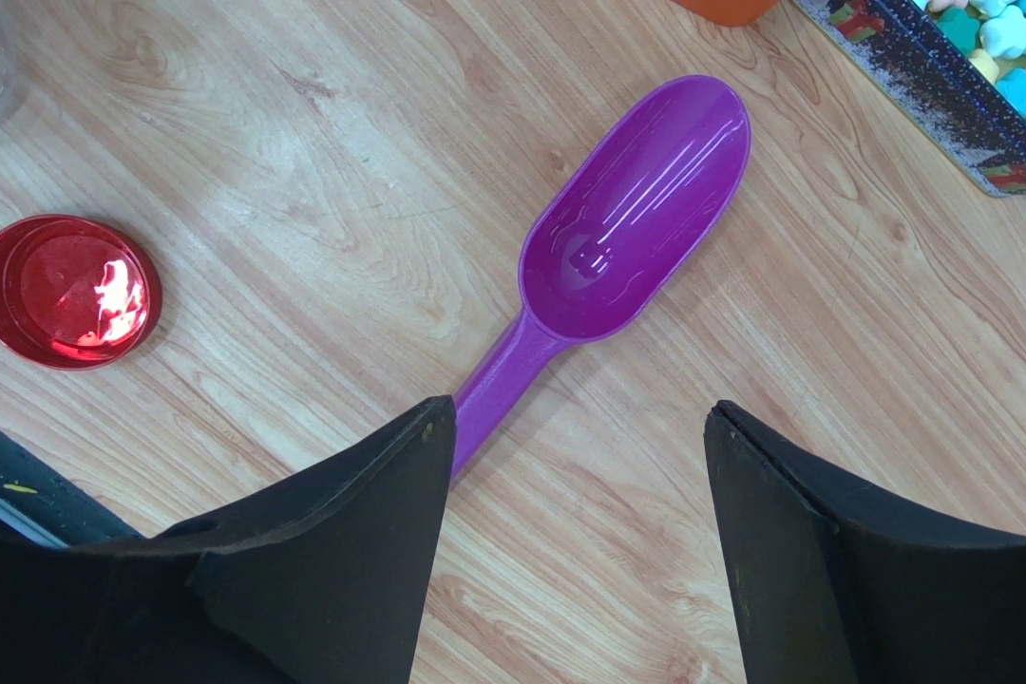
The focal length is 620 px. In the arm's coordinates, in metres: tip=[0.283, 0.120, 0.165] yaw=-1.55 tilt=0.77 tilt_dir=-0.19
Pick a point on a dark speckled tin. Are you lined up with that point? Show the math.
Dark speckled tin: at (921, 93)
Going straight down, the gripper lands at: (530, 348)
Error right in the picture ≈ 0.187 m
Error up in the picture ≈ 0.112 m
Picture right, in the arm's axes = (cos(yaw), sin(yaw)) = (cos(-1.55), sin(-1.55)) = (0.021, -1.000)
Picture up, in the arm's axes = (-sin(yaw), cos(yaw)) = (1.000, 0.021)
Move = error right × picture right + error up × picture up = 0.187 × (0.021, -1.000) + 0.112 × (1.000, 0.021) = (0.116, -0.185) m
Target = tip + move = (0.283, 0.120) + (0.116, -0.185) = (0.399, -0.065) m
Length of the move = √(0.116² + (-0.185)²) = 0.218 m
Lined up (within 0.02 m)? 0.218 ≥ 0.02, so no
